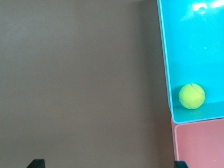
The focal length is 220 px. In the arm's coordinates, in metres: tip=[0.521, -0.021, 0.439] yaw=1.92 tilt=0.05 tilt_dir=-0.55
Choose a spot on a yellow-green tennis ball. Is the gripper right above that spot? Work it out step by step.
Yellow-green tennis ball: pixel (192, 95)
Spot straight below the gripper: (126, 84)
Offset right in the picture: about 0.166 m
Offset up in the picture: about -0.020 m
Picture right, in the arm's axes = (cos(yaw), sin(yaw)) = (cos(1.92), sin(1.92)) = (-0.342, 0.940)
Picture up, in the arm's axes = (-sin(yaw), cos(yaw)) = (-0.940, -0.342)
Move = offset right * picture right + offset up * picture up = 0.166 * (-0.342, 0.940) + (-0.020) * (-0.940, -0.342) = (-0.038, 0.163) m
Target = tip + move = (0.521, -0.021) + (-0.038, 0.163) = (0.483, 0.142) m
Distance to move = sqrt((-0.038)^2 + 0.163^2) = 0.167 m
Lined up (within 0.02 m)? 0.167 >= 0.02, so no
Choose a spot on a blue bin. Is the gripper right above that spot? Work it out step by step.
Blue bin: pixel (163, 39)
Spot straight below the gripper: (126, 84)
Offset right in the picture: about 0.089 m
Offset up in the picture: about 0.115 m
Picture right, in the arm's axes = (cos(yaw), sin(yaw)) = (cos(1.92), sin(1.92)) = (-0.342, 0.940)
Picture up, in the arm's axes = (-sin(yaw), cos(yaw)) = (-0.940, -0.342)
Move = offset right * picture right + offset up * picture up = 0.089 * (-0.342, 0.940) + 0.115 * (-0.940, -0.342) = (-0.139, 0.044) m
Target = tip + move = (0.521, -0.021) + (-0.139, 0.044) = (0.382, 0.023) m
Distance to move = sqrt((-0.139)^2 + 0.044^2) = 0.146 m
Lined up (within 0.02 m)? 0.146 >= 0.02, so no
